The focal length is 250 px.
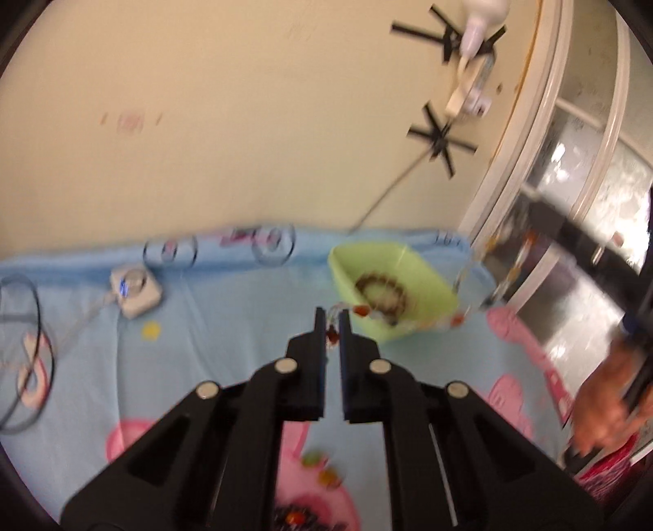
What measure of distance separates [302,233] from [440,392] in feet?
1.168

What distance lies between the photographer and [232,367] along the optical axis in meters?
0.242

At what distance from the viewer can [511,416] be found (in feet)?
0.830

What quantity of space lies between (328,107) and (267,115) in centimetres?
8.6

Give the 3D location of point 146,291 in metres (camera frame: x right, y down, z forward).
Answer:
(-0.238, 0.041, 0.262)

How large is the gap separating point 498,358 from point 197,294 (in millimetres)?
489

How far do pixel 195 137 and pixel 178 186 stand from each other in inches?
2.77

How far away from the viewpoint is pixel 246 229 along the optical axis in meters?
0.355

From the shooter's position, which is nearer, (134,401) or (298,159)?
(134,401)

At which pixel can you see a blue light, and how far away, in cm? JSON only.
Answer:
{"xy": [123, 288], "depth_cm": 25.0}

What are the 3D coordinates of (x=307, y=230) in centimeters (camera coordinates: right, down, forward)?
(-3.7, -4.8, 40.9)

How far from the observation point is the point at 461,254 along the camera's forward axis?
0.563m

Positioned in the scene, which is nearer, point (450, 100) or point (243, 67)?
point (243, 67)

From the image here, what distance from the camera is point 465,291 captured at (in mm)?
474

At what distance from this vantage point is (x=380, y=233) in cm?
49.4

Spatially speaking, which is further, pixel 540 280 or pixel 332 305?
pixel 540 280

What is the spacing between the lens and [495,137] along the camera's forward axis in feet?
1.578

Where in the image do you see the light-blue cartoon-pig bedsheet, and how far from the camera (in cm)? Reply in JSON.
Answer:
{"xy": [229, 327], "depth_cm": 28.0}

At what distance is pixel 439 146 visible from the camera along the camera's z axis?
0.423m

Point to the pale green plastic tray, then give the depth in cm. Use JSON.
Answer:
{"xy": [433, 282], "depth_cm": 39.7}
